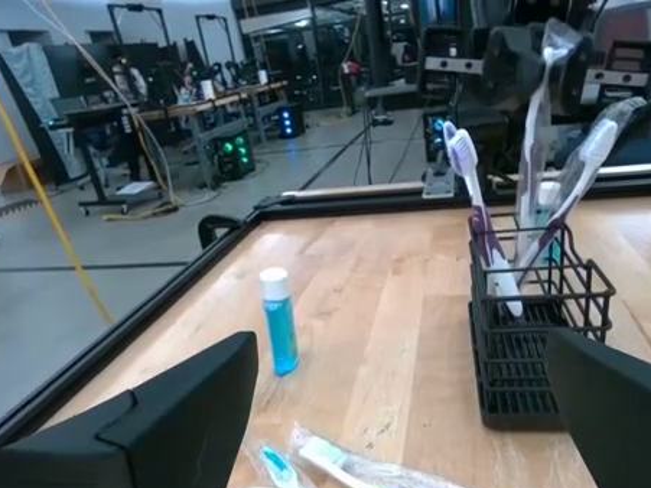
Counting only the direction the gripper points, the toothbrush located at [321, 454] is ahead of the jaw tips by 6.1 inches.
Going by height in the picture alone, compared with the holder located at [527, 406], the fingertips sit higher.
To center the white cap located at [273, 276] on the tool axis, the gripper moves 3.1 inches to the left and 3.4 inches down.
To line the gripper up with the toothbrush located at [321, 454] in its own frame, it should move 1.3 inches to the left and 6.7 inches down.
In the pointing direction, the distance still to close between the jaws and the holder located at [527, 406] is 6.9 inches.
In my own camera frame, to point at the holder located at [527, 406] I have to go down.
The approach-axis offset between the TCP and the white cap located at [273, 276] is 10.4 inches.
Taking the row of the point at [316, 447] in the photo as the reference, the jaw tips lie above it.
